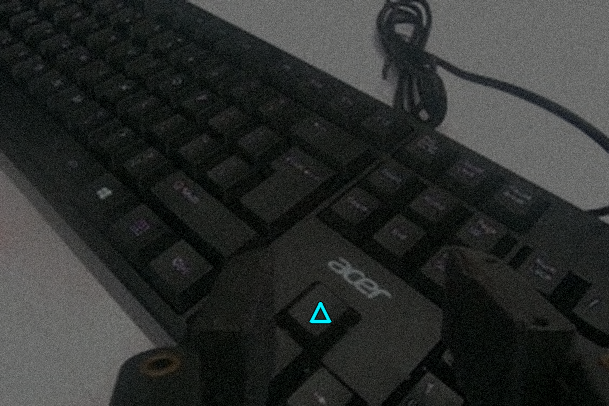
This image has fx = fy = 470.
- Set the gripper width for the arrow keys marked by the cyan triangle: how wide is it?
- 18 mm
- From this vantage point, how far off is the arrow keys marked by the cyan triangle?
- 140 mm
